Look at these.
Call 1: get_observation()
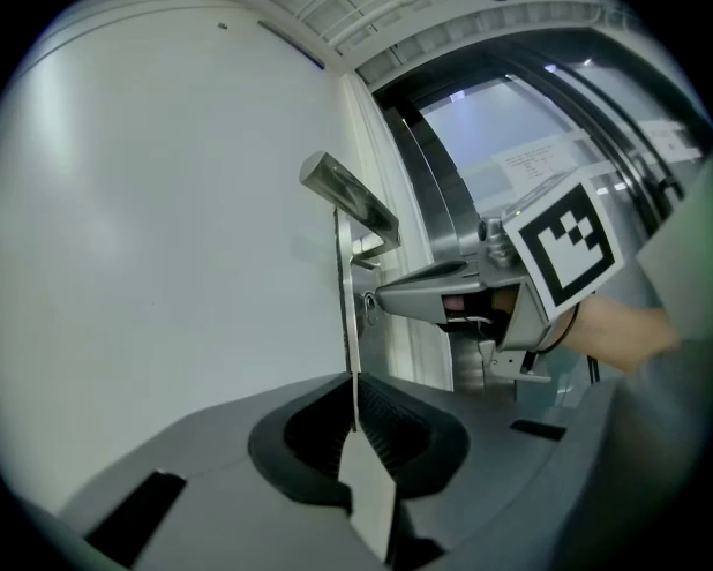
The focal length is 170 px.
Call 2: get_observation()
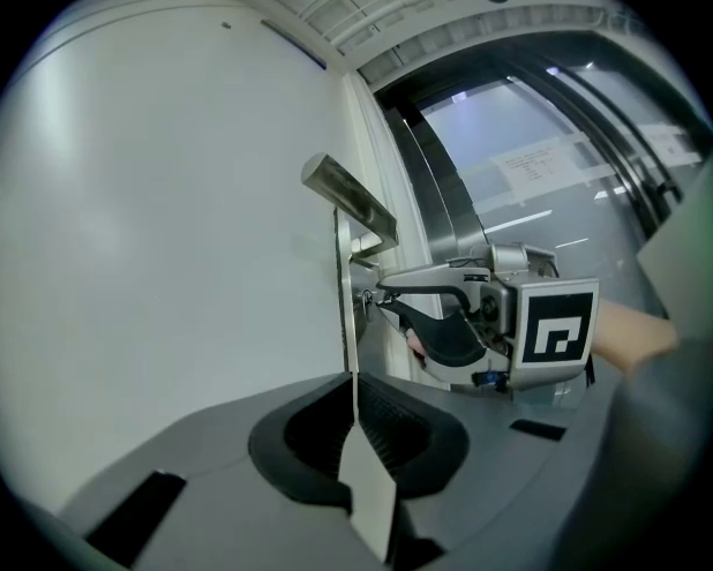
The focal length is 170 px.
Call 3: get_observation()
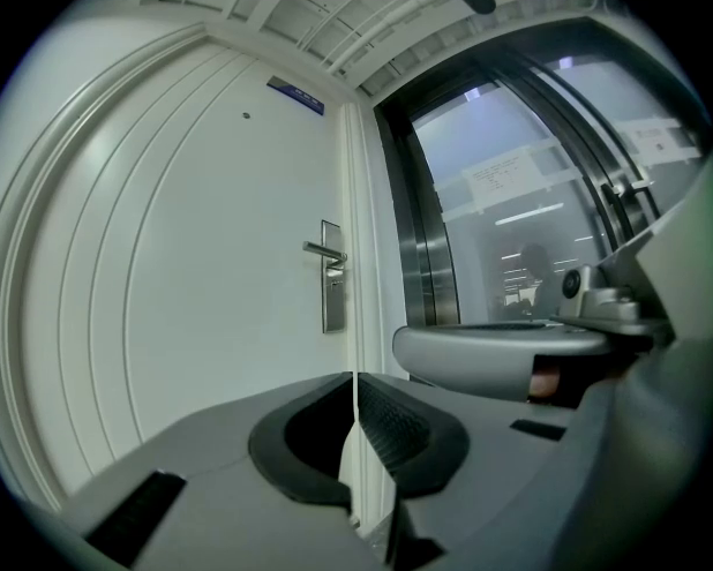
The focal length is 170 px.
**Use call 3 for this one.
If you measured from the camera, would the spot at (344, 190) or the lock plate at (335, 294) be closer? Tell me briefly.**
The lock plate at (335, 294) is nearer.

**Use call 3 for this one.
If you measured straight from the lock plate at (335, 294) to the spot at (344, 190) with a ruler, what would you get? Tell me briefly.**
I get 400 mm.

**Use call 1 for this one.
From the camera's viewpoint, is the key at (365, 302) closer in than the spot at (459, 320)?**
no

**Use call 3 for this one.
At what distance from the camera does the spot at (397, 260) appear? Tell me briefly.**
Roughly 746 mm from the viewpoint.

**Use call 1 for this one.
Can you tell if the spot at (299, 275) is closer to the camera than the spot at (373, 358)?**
yes

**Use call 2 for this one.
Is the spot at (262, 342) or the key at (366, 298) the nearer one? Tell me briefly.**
It's the spot at (262, 342).

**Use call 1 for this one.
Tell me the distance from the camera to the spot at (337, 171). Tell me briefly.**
The depth is 99 mm.

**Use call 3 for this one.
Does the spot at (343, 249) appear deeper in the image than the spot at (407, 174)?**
no

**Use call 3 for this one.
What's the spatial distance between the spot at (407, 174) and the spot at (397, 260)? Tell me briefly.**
I get 543 mm.

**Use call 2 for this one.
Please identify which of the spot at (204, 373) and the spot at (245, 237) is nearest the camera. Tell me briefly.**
The spot at (204, 373) is closest.

